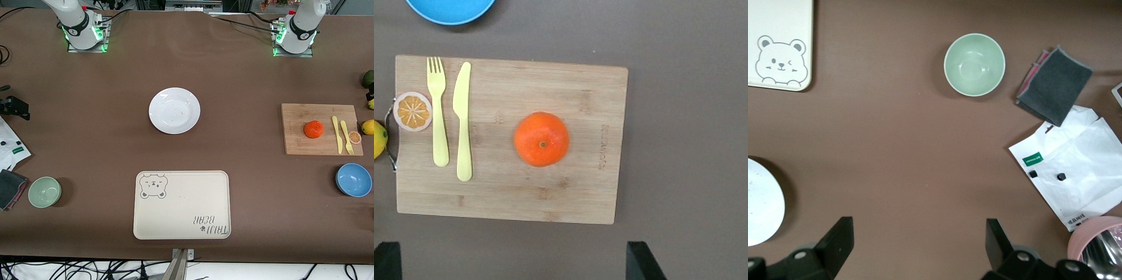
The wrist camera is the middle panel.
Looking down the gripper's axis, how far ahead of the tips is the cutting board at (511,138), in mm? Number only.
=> 391
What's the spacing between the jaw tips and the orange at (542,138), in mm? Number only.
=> 332
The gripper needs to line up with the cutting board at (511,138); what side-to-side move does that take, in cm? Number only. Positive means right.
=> -3
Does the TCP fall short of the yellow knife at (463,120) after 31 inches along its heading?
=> no
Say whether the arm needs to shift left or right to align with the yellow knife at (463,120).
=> left
